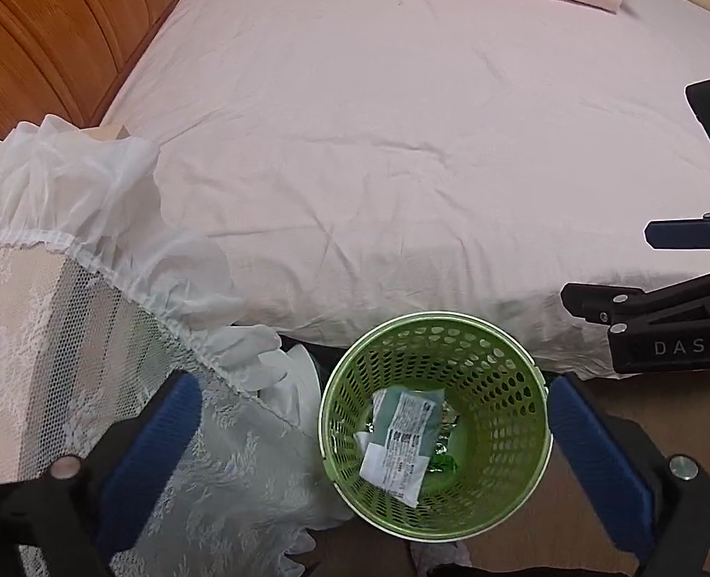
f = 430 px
Input: Estimate depth: the point at x=510, y=72.
Output: Around 0.716 m.
Input: Less than 1.1 m from the camera: is that where the bed at x=417, y=123 is? Reply YES or NO.
Output: YES
Input: What is the true 3D distance from the point at x=125, y=8 to the point at x=452, y=54?
Output: About 0.703 m.
Input: Locate the green basket with one point.
Output: x=511, y=367
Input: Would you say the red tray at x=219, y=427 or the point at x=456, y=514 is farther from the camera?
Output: I can't spot any red tray.
